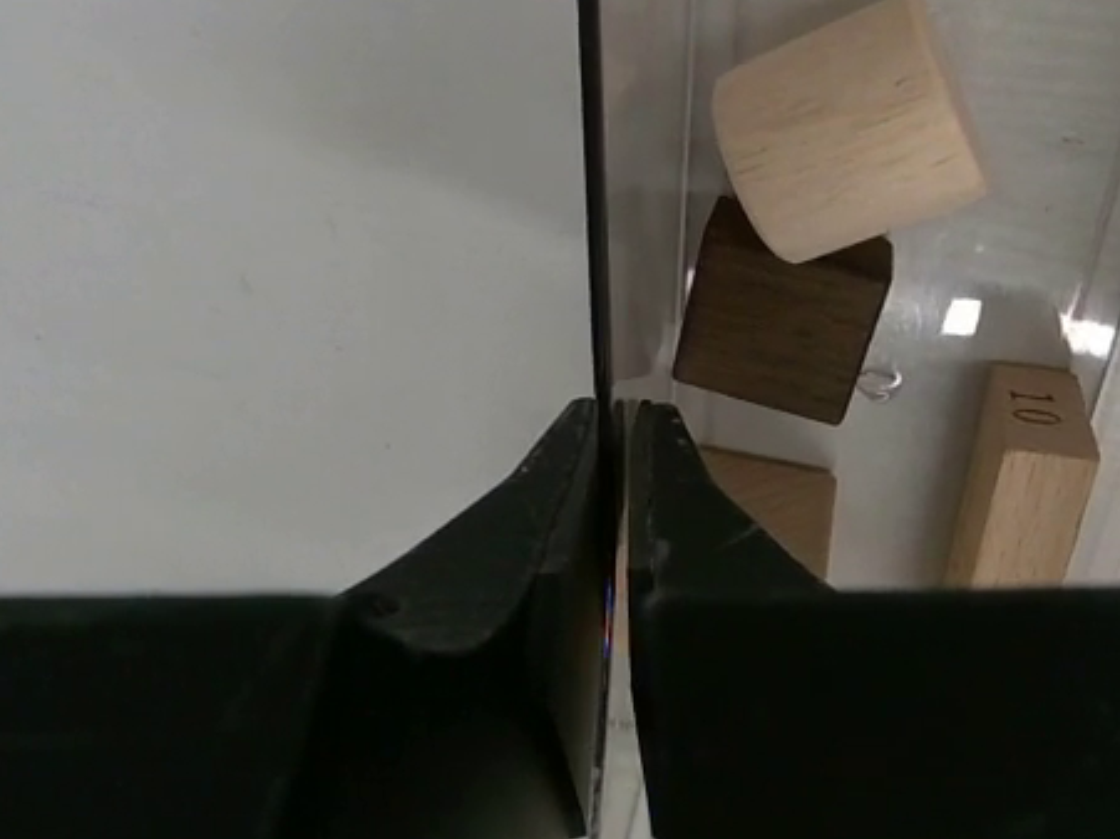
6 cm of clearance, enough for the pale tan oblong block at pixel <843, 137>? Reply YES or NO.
YES

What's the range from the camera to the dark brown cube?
About 15.0 cm.

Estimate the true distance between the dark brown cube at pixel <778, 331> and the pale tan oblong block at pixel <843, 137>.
My estimate is 3.3 cm.

